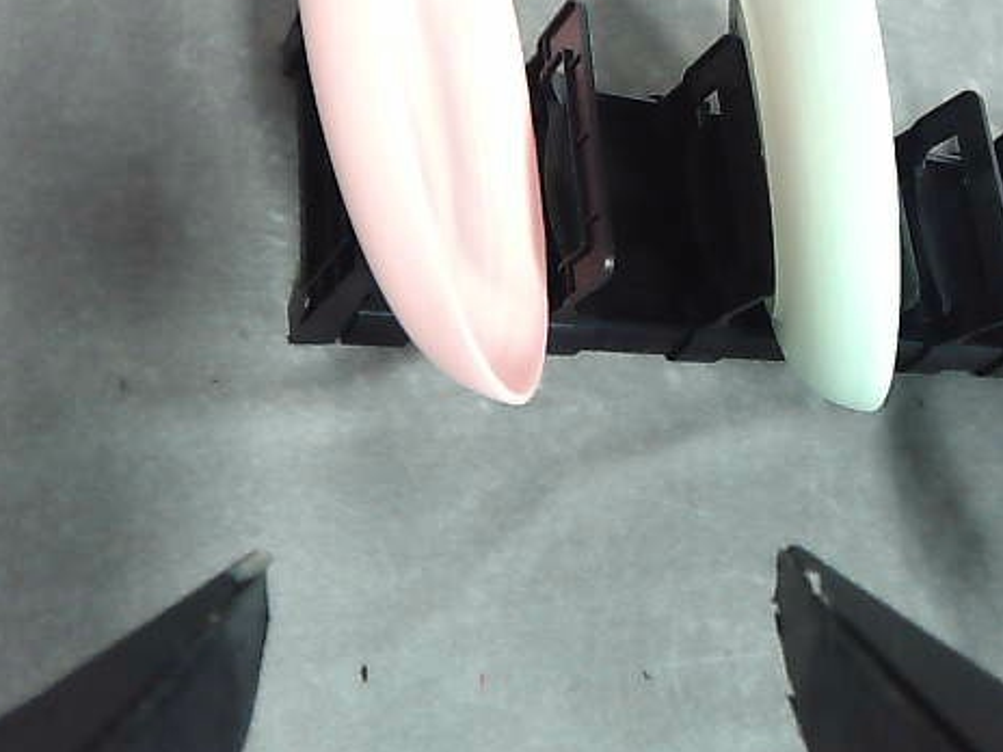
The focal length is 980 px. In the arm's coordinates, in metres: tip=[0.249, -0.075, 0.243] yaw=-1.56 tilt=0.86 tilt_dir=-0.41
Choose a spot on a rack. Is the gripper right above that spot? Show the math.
Rack: at (725, 238)
Where the gripper would land: (228, 696)
Gap right in the picture: about 0.168 m
Gap up in the picture: about 0.176 m
Picture right, in the arm's axes = (cos(yaw), sin(yaw)) = (cos(-1.56), sin(-1.56)) = (0.011, -1.000)
Picture up, in the arm's axes = (-sin(yaw), cos(yaw)) = (1.000, 0.011)
Move = gap right * picture right + gap up * picture up = 0.168 * (0.011, -1.000) + 0.176 * (1.000, 0.011) = (0.178, -0.166) m
New position = tip + move = (0.249, -0.075) + (0.178, -0.166) = (0.427, -0.241) m
Length of the move = sqrt(0.178^2 + (-0.166)^2) = 0.243 m
Lined up (within 0.02 m)? 0.243 >= 0.02, so no
